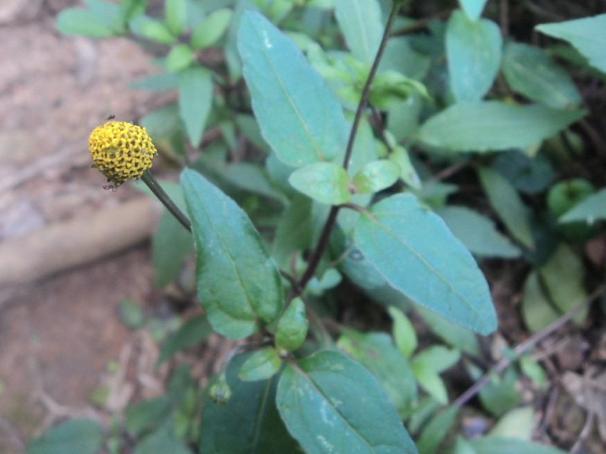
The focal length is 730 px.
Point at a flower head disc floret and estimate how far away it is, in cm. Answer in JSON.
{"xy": [121, 150], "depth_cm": 9.5}
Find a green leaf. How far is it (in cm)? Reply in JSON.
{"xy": [494, 126], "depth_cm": 15.2}
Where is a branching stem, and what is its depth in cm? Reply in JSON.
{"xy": [348, 149], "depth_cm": 11.9}
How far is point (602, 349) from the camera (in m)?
0.165
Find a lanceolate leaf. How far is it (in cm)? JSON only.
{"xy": [230, 262], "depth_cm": 11.4}
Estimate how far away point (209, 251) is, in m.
0.111
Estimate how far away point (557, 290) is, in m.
0.172
